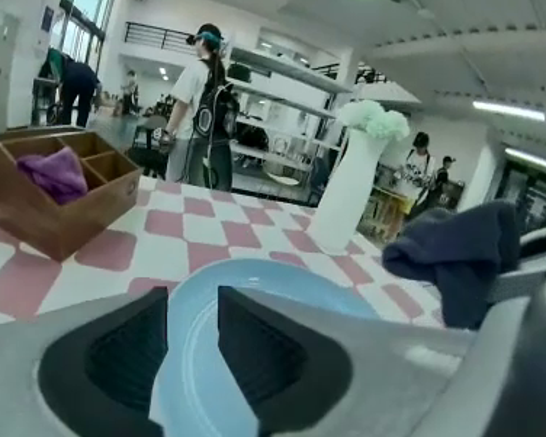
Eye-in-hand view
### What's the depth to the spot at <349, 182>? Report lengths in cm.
Roughly 44.7 centimeters from the viewpoint.

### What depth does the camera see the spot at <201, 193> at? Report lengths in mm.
It's about 505 millimeters away.

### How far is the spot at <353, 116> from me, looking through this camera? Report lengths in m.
Around 0.407 meters.

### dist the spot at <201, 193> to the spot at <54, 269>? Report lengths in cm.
Looks like 37.2 centimeters.

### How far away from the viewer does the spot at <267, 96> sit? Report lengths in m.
The depth is 2.670 meters.

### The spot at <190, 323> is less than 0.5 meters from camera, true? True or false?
true

